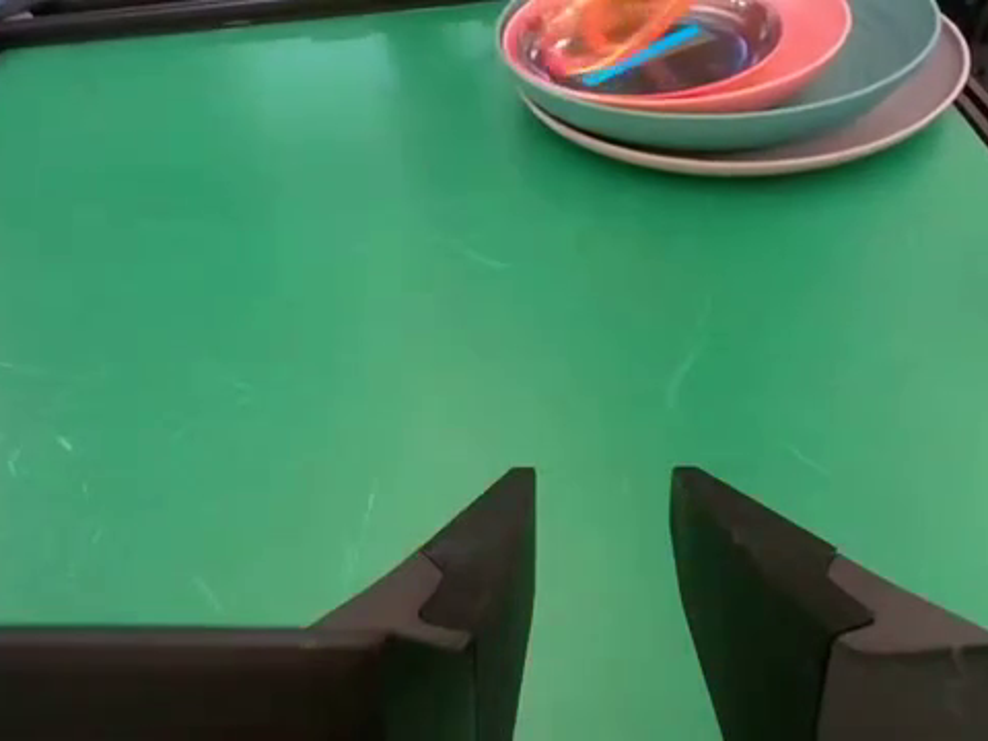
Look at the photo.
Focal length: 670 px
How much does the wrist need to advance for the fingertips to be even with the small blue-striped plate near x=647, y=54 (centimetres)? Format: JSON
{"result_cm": 34.2}

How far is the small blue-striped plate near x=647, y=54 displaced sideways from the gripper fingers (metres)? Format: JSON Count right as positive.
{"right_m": 0.053}

